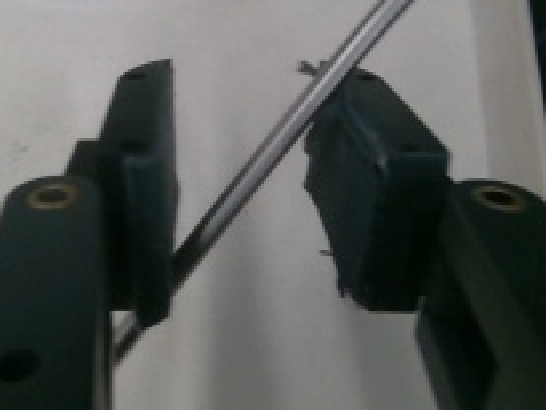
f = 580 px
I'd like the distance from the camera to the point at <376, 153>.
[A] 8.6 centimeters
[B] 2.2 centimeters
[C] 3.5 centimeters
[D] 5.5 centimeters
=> [A]
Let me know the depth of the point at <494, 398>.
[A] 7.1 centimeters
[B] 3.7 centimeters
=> [A]
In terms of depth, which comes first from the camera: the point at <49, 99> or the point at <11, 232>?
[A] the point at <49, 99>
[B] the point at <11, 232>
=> [B]
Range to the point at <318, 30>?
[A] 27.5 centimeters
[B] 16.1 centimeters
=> [B]
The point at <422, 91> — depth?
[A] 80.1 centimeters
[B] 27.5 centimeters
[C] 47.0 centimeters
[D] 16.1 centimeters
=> [D]
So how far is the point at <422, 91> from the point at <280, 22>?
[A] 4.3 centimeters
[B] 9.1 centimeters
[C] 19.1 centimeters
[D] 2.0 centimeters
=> [A]
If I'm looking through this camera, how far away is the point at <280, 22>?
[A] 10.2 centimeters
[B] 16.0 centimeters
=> [B]
